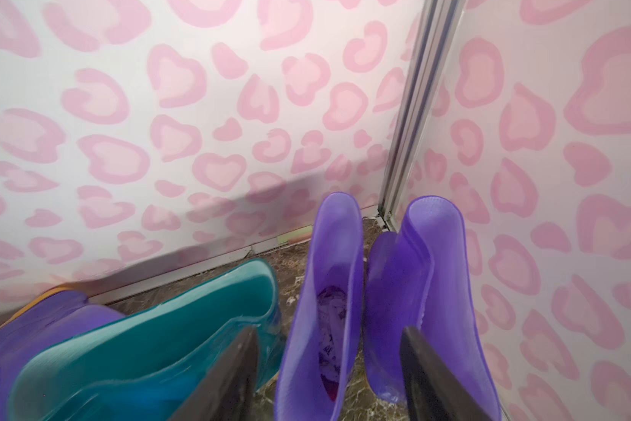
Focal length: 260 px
Prompt: What is the forward (approach-axis) distance from the jaw tips to the corner purple boot seen at x=64, y=321?
(A) 38.7 cm (B) 15.5 cm (C) 24.5 cm
Response: B

Prompt: Give the horizontal offset in the image from the fingertips to the corner purple boot seen at x=64, y=321.
(A) right by 33.2 cm (B) left by 33.2 cm
Response: B

